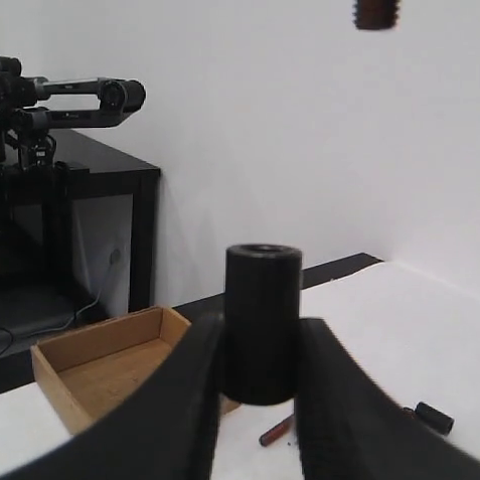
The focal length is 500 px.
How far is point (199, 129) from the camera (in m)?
1.292
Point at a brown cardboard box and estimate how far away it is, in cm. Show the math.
Pixel: (99, 339)
Opposite edges: (46, 396), (171, 309)
Span in pixels = sqrt((171 - 46)^2 + (396 - 309)^2) = 152 px
True span: about 16.0 cm
Distance from the camera = focal length * true span / span in pixels = 500 * 16.0 / 152 = 52.6 cm
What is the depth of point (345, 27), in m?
0.887
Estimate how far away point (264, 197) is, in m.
1.143
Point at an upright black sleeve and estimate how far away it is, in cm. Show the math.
Pixel: (262, 302)
Opposite edges: (259, 405), (264, 244)
Span in pixels = sqrt((264 - 259)^2 + (405 - 244)^2) = 161 px
True span: about 3.5 cm
Distance from the camera = focal length * true span / span in pixels = 500 * 3.5 / 161 = 10.9 cm
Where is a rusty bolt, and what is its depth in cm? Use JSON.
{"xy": [277, 431], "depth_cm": 45.7}
